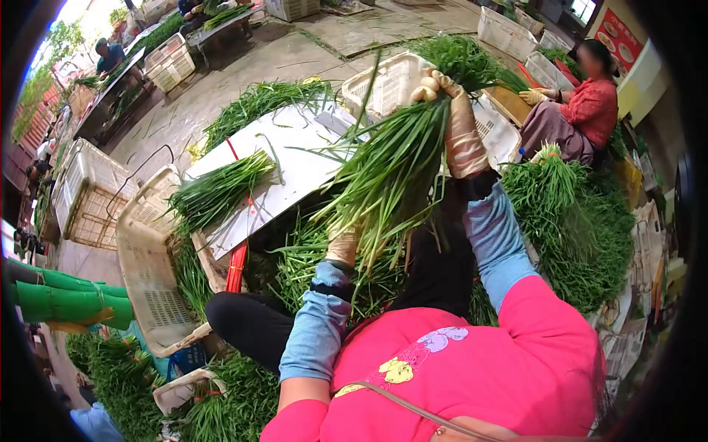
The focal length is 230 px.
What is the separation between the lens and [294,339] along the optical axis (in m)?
0.344

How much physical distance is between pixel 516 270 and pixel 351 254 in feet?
1.008

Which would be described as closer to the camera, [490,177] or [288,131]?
[490,177]

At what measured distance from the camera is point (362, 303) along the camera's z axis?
600 millimetres

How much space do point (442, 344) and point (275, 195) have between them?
0.615m

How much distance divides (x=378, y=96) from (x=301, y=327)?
3.329 ft

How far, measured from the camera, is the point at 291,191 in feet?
2.275

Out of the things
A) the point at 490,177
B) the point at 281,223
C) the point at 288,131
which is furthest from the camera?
the point at 288,131

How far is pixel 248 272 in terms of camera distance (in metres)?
0.886

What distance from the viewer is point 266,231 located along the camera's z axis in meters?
0.691

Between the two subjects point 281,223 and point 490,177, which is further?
point 281,223

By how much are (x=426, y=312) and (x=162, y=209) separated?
48.47 inches

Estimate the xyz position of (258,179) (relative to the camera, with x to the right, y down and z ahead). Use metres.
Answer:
(-0.280, -0.090, 0.664)

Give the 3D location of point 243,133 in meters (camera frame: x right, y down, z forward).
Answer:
(-0.409, -0.292, 0.780)

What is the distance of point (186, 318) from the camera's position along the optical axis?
776 mm

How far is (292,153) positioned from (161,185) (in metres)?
0.661

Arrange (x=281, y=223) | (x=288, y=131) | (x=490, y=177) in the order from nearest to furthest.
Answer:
(x=490, y=177)
(x=281, y=223)
(x=288, y=131)

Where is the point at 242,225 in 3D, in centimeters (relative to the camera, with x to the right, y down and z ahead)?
(-32.7, 5.5, 64.8)

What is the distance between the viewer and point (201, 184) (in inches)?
25.00

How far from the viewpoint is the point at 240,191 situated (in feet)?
2.156

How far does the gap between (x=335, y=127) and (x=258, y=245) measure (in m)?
0.489

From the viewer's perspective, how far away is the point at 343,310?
41.5cm
